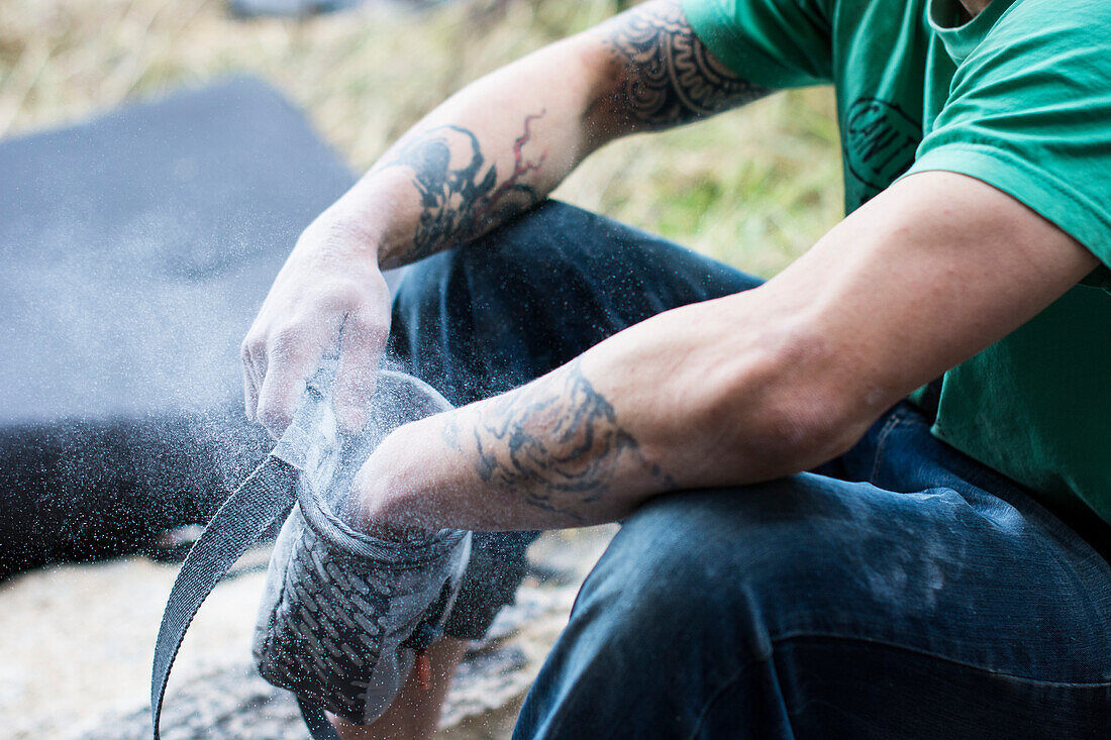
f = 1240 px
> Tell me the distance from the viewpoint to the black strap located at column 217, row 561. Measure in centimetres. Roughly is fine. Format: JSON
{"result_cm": 73}
